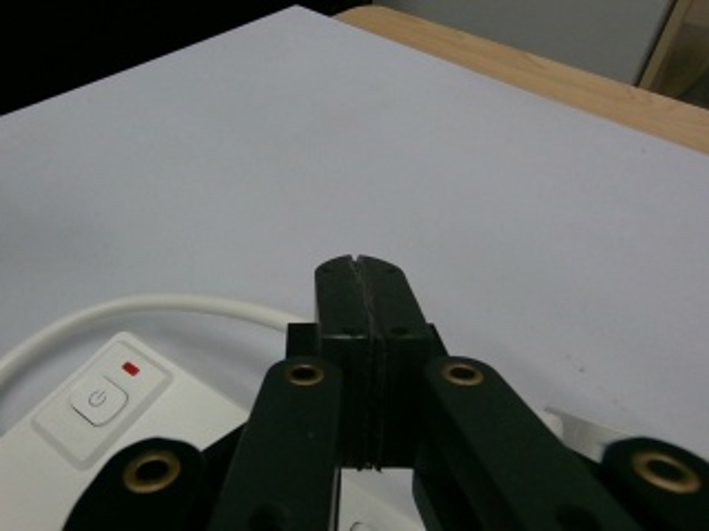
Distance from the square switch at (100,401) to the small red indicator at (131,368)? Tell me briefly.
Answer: Looks like 1.4 cm.
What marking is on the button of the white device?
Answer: It has a power symbol, a broken circle with a short line at the gap.
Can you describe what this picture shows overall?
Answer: A black gripper with closed jaws is in the foreground, over a pale work surface. A white device with a button and a small red part sits at the lower left, with a white cable curving behind it. A light wood edge and a grey surface are visible at the top right.
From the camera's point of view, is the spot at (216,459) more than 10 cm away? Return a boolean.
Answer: false
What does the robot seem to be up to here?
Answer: The gripper is held closed above a white device with a button, perhaps getting ready to press it or work with it, though the exact task isn't clear.
